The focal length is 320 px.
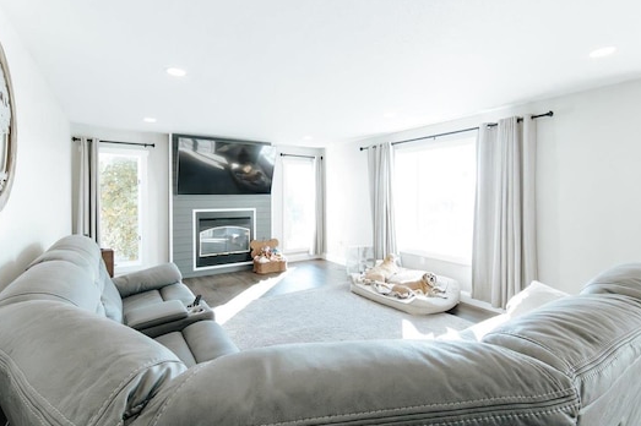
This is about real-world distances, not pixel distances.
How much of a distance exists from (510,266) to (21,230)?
4.31 metres

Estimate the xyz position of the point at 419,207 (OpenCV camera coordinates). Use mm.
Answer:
(1576, -99, 5121)

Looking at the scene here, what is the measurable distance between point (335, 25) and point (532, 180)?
9.34ft

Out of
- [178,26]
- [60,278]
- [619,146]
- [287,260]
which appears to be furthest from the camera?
[287,260]

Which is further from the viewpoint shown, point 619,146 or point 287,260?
point 287,260

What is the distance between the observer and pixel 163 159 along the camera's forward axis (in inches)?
211

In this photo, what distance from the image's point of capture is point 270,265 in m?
5.84

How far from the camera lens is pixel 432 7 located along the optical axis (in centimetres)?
165

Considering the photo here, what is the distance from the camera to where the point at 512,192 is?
355cm

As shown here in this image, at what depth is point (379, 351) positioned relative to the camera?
0.65m

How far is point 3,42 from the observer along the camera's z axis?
1.70 metres

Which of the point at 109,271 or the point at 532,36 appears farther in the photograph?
the point at 109,271

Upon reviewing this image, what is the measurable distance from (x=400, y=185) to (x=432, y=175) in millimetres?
621

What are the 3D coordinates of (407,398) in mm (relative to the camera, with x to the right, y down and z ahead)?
(151, 319, 575)

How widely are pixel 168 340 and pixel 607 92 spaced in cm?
415

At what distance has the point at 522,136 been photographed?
139 inches

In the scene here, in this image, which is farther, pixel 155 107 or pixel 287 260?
pixel 287 260

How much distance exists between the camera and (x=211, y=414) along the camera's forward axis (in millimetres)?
513

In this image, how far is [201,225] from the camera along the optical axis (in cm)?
573

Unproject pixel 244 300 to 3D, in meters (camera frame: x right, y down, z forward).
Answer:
(-1.00, 1.14, 4.36)

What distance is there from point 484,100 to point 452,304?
240 cm

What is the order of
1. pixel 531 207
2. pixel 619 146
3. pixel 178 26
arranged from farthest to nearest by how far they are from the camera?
pixel 531 207 → pixel 619 146 → pixel 178 26

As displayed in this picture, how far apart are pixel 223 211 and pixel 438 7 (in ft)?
16.5
